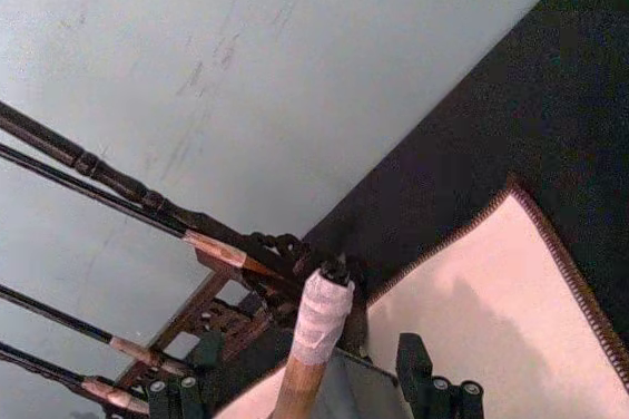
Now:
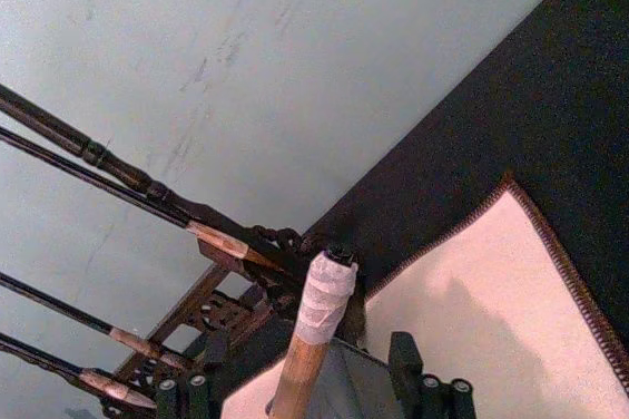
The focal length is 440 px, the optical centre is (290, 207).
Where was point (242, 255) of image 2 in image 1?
[240, 264]
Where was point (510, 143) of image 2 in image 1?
[512, 143]
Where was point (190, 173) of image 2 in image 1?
[189, 177]
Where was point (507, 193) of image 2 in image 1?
[510, 197]
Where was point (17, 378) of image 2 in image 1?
[20, 384]
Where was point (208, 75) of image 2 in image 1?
[204, 78]
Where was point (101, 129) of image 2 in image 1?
[98, 135]
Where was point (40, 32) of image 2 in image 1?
[33, 39]
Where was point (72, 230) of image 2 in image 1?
[71, 236]
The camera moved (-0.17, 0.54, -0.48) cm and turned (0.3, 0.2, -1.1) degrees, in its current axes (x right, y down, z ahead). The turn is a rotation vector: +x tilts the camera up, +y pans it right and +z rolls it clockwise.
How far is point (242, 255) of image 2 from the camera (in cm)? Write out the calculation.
In image 1: (240, 264)
Lens distortion: small
Without the rotation = (240, 264) rotated by (-0.3, -0.2, 1.1) degrees = (237, 265)
Parallax in y = 265 - 255 = 10 px
Pixels from centre = 265 - 207 = 58 px
Depth = (focal length * move down - pixels from centre * move ahead) / parallax = (440 * 0.54 - 58 * (-0.48)) / 10 = (237.6 - (-27.84)) / 10 = 265.44 / 10 = 26.5 cm
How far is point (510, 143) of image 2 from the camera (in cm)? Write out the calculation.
In image 1: (512, 143)
Lens distortion: small
Without the rotation = (512, 143) rotated by (-0.3, -0.2, 1.1) degrees = (511, 150)
Parallax in y = 150 - 143 = 7 px, too small to triangulate
Estimated depth ≈ 27.2 cm
